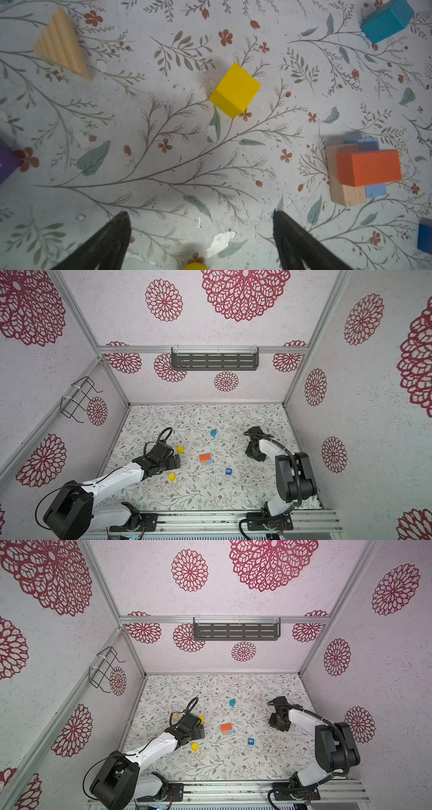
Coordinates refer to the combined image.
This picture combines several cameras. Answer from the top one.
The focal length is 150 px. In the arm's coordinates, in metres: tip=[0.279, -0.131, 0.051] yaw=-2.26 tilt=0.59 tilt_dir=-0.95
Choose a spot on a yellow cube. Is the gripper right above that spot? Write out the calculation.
Yellow cube: pixel (234, 90)
Going straight down, the gripper lands at: (192, 196)
Error right in the image ≈ 0.031 m
Error up in the image ≈ 0.088 m
Image right, in the arm's axes = (cos(yaw), sin(yaw)) = (cos(-2.26), sin(-2.26)) = (-0.636, -0.772)
Image up, in the arm's axes = (-sin(yaw), cos(yaw)) = (0.772, -0.636)
Move = error right · image right + error up · image up = 0.031 · (-0.636, -0.772) + 0.088 · (0.772, -0.636) = (0.048, -0.080) m
Target = tip + move = (0.279, -0.131) + (0.048, -0.080) = (0.327, -0.211) m
Length of the move = √(0.048² + (-0.080)²) = 0.093 m
Lined up (within 0.02 m)? 0.093 ≥ 0.02, so no
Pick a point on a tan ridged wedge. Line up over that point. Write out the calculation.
Tan ridged wedge: pixel (60, 46)
Going straight down, the gripper lands at: (192, 196)
Error right in the image ≈ -0.107 m
Error up in the image ≈ 0.118 m
Image right, in the arm's axes = (cos(yaw), sin(yaw)) = (cos(-2.26), sin(-2.26)) = (-0.636, -0.772)
Image up, in the arm's axes = (-sin(yaw), cos(yaw)) = (0.772, -0.636)
Move = error right · image right + error up · image up = -0.107 · (-0.636, -0.772) + 0.118 · (0.772, -0.636) = (0.159, 0.008) m
Target = tip + move = (0.279, -0.131) + (0.159, 0.008) = (0.438, -0.123) m
Length of the move = √(0.159² + 0.008²) = 0.159 m
Already lined up (within 0.02 m)? 0.159 ≥ 0.02, so no
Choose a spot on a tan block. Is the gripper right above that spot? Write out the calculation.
Tan block: pixel (343, 189)
Going straight down, the gripper lands at: (192, 196)
Error right in the image ≈ 0.157 m
Error up in the image ≈ 0.003 m
Image right, in the arm's axes = (cos(yaw), sin(yaw)) = (cos(-2.26), sin(-2.26)) = (-0.636, -0.772)
Image up, in the arm's axes = (-sin(yaw), cos(yaw)) = (0.772, -0.636)
Move = error right · image right + error up · image up = 0.157 · (-0.636, -0.772) + 0.003 · (0.772, -0.636) = (-0.098, -0.123) m
Target = tip + move = (0.279, -0.131) + (-0.098, -0.123) = (0.181, -0.254) m
Length of the move = √((-0.098)² + (-0.123)²) = 0.157 m
Lined up (within 0.02 m)? 0.157 ≥ 0.02, so no
